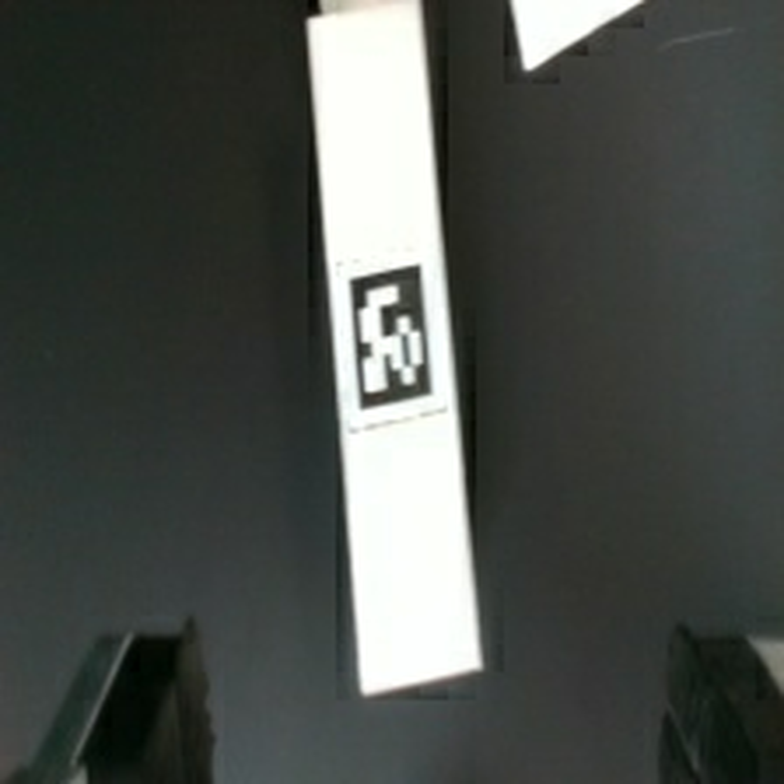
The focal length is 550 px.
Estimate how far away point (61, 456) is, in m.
0.17
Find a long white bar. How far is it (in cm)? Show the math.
Position in the image: (407, 509)
Edges: (338, 350), (450, 341)
Size in the image = √((450 - 338)² + (350 - 341)²) = 112 px
Physical size ≈ 3.0 cm
Depth = focal length × physical size / size in the image = 550 × 3.0 / 112 = 14.7 cm
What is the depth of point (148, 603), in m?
0.17
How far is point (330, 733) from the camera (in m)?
0.17
